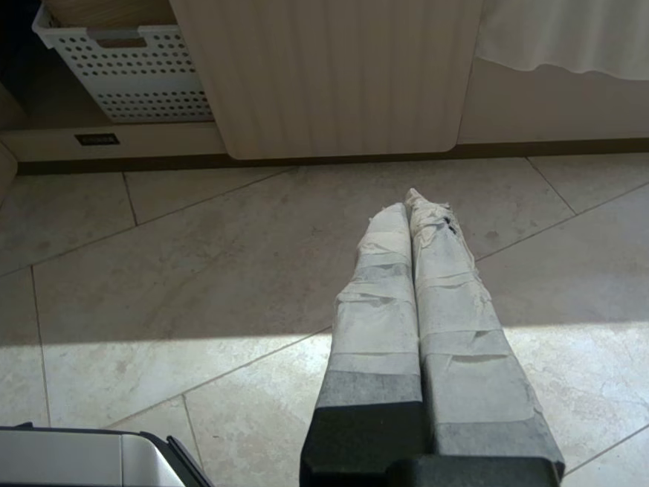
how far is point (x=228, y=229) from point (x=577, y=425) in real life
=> 65.5 cm.
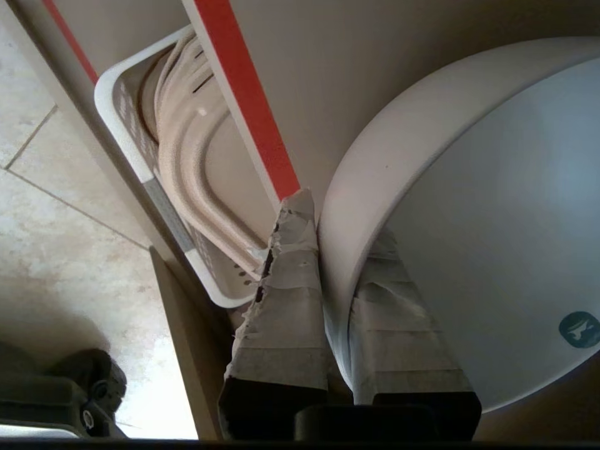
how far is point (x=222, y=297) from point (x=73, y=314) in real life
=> 38.6 cm.
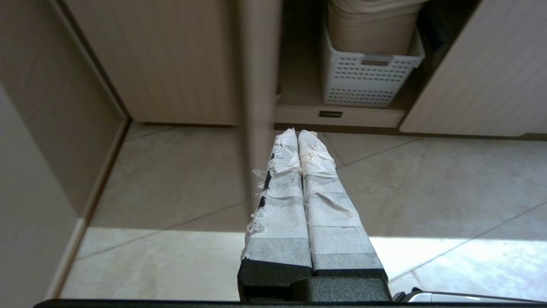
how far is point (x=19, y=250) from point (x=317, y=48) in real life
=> 102.0 cm.
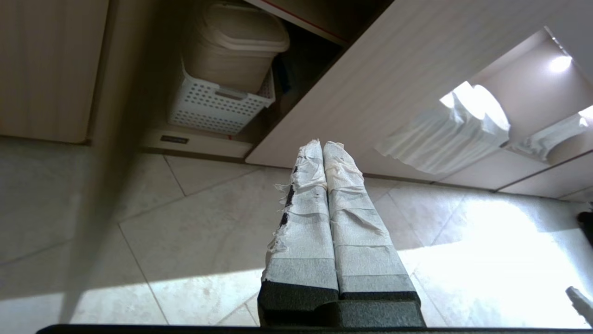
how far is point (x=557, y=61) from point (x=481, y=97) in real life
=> 33.0 cm.
